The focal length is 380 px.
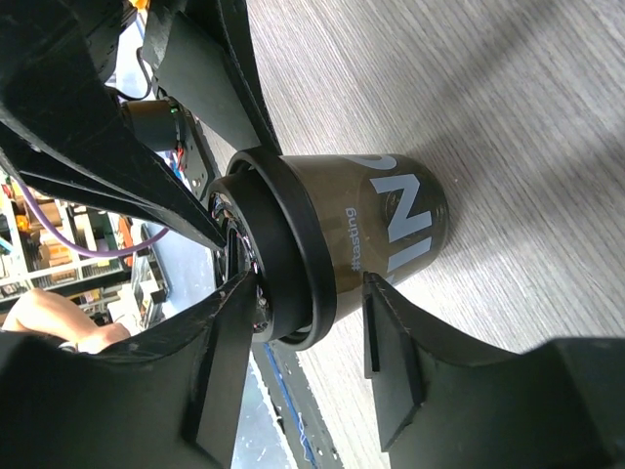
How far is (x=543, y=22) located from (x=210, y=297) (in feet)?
0.512

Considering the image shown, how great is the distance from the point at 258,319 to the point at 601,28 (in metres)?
0.161

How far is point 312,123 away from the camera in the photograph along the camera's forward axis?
0.272m

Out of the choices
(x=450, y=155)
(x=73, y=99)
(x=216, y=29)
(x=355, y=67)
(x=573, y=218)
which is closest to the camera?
(x=73, y=99)

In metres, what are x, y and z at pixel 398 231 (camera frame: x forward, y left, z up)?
(0.165, -0.037, 0.001)

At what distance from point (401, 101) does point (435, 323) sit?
0.148 m

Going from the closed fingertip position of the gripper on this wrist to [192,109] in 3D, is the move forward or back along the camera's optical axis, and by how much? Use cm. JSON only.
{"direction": "forward", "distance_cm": 2.7}

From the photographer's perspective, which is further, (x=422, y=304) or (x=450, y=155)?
(x=422, y=304)

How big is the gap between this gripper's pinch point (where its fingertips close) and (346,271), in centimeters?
1.6

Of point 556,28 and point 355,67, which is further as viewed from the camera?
point 355,67

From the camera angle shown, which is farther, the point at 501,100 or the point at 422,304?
the point at 422,304

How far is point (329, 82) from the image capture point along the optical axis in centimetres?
24.9

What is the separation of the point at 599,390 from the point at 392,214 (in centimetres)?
13.2

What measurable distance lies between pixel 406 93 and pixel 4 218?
393.6 centimetres

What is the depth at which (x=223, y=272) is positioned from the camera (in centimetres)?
18.4

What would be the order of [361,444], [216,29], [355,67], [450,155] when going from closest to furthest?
[216,29]
[450,155]
[355,67]
[361,444]

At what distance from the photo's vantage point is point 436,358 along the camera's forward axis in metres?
0.065

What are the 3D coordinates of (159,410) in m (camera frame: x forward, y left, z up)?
(0.061, 0.025, -0.029)

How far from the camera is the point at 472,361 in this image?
0.210ft

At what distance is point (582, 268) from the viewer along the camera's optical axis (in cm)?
15.2

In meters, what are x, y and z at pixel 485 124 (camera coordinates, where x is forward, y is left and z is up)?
(0.171, -0.077, 0.049)

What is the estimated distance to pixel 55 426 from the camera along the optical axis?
4.2cm

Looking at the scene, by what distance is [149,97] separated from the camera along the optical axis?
573 mm

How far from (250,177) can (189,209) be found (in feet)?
0.085

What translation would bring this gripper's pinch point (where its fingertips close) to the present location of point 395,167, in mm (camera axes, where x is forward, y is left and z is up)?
(31, -41, 49)

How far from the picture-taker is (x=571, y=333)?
0.527ft

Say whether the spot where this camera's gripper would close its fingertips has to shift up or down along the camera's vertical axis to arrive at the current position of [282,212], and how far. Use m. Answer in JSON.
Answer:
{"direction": "up", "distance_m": 0.026}
